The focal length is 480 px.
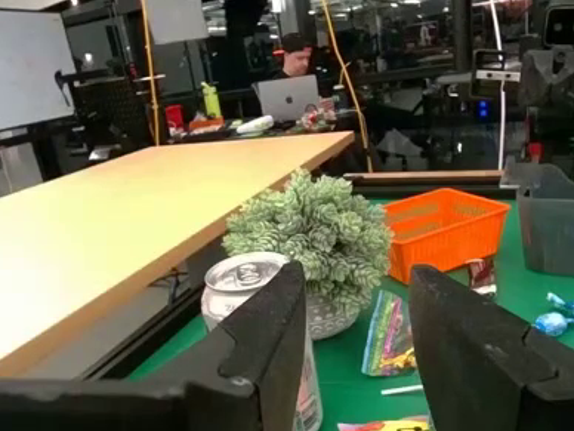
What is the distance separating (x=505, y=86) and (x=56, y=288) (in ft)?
1.95

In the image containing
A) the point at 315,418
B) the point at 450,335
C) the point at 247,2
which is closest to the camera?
the point at 450,335

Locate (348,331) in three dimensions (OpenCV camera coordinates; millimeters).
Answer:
(57, 106, 441)

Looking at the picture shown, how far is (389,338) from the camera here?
0.39 m

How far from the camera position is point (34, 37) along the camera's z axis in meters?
3.40

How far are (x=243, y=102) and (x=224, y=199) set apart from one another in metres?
2.23

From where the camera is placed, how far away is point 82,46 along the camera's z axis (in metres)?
3.74

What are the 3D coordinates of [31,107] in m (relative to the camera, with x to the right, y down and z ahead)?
(-1.778, -0.753, 3.355)

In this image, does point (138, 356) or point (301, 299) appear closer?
point (301, 299)

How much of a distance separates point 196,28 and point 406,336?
294.7cm

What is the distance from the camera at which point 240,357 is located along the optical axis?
65 millimetres

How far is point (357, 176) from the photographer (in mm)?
898

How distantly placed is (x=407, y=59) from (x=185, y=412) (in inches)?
140.32

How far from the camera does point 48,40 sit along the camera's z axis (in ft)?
11.41

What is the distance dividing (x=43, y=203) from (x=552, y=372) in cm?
113.9

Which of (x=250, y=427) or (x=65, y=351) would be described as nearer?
(x=250, y=427)

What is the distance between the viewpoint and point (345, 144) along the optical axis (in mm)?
1186

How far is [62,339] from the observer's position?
516 millimetres

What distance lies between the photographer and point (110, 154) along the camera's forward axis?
248.3 cm

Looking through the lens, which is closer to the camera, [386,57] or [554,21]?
[554,21]

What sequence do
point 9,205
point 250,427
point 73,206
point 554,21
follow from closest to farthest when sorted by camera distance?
point 250,427 → point 554,21 → point 73,206 → point 9,205

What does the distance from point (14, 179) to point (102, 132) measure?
1604 mm

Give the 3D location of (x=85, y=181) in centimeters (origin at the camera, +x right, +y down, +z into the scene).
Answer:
(-50.6, -8.6, 121.1)
